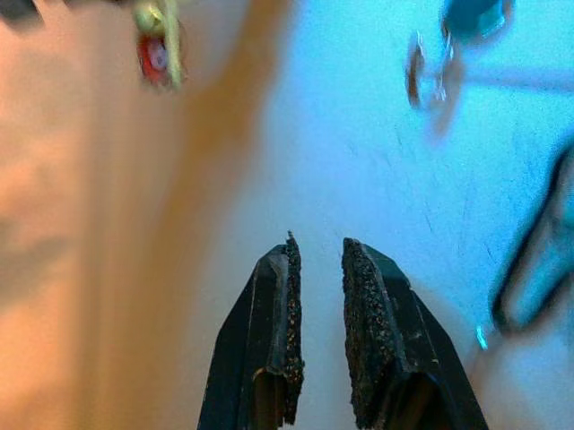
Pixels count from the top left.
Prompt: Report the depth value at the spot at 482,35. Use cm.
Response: 11.7 cm

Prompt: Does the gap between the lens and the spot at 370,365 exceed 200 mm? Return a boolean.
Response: False

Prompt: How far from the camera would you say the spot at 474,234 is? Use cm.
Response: 11.4 cm

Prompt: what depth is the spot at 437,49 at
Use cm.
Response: 12.7 cm

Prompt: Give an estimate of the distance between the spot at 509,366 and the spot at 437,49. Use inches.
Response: 4.1 in

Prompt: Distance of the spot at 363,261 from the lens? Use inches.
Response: 3.7 in

